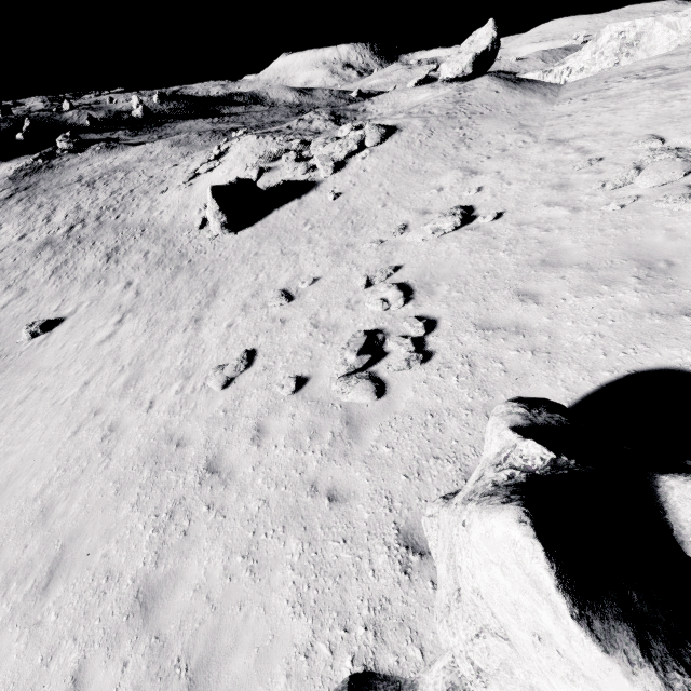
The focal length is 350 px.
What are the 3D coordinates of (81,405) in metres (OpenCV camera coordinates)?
(-8.15, 1.85, 10.67)

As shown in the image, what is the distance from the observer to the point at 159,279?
54.8 ft

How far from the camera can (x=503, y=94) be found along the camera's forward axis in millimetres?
19047

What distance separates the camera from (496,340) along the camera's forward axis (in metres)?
6.38

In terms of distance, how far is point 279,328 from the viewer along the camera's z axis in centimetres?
978

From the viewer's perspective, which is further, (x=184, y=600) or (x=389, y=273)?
(x=389, y=273)

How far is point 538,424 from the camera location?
3.36 meters

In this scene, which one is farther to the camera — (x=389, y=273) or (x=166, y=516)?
(x=389, y=273)

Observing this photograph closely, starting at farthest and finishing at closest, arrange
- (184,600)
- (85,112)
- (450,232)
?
(85,112) > (450,232) > (184,600)

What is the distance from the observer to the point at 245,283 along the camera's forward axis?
13.1 metres

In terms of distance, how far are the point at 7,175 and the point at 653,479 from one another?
202 ft

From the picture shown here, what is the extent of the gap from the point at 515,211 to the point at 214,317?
10019mm

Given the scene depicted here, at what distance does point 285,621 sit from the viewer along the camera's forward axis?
429cm

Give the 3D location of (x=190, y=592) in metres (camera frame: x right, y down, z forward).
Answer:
(-2.26, 3.60, 5.05)

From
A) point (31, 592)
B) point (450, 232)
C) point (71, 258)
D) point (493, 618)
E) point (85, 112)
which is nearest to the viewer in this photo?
point (493, 618)

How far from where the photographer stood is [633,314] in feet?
18.4

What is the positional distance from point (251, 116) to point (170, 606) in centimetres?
9472

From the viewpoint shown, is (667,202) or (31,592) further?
(667,202)

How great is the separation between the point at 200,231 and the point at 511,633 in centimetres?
2135

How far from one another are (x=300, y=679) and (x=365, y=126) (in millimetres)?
22540

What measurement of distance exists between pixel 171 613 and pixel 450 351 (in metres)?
6.07

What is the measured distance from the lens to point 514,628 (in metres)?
2.26

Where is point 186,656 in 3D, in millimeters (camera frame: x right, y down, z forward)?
(-2040, 3990, 4426)
